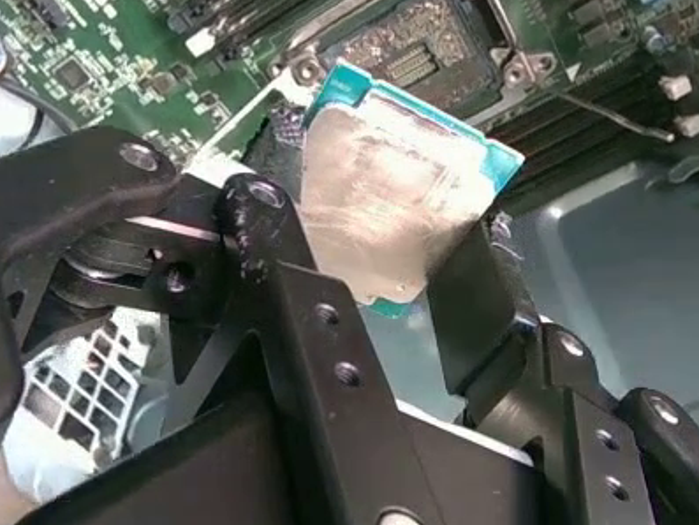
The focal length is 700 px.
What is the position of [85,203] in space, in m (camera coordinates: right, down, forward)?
(-0.034, -0.008, 0.088)

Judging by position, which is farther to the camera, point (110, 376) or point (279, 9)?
point (110, 376)

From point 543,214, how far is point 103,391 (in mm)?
230

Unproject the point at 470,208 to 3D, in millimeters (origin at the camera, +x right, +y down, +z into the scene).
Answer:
(26, -11, 148)

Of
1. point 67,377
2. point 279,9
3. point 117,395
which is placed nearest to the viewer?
point 279,9

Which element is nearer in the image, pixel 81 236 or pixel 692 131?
pixel 81 236

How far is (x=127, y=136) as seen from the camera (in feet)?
0.35

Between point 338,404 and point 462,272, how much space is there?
78 millimetres

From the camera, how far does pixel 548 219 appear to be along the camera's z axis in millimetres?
320

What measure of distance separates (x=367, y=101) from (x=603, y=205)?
208mm

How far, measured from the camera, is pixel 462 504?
0.08m

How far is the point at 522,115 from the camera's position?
29.8cm

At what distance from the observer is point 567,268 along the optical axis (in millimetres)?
293

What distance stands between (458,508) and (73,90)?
0.876 feet

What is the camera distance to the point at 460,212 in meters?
0.15

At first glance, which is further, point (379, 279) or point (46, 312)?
point (379, 279)

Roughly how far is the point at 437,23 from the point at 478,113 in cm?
4.5

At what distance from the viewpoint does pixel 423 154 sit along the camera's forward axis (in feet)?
0.46

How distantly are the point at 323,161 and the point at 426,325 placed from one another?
0.622ft

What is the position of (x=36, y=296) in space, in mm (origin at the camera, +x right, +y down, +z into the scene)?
(-39, 4, 87)

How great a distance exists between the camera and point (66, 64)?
0.28m

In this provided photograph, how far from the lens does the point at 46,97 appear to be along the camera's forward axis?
0.29m

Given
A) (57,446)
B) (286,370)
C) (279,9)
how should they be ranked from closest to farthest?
1. (286,370)
2. (279,9)
3. (57,446)
